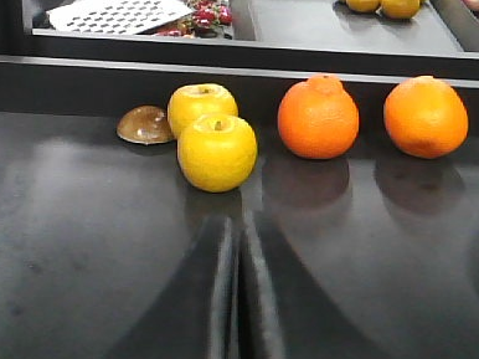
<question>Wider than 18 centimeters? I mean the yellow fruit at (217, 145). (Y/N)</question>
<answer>N.</answer>
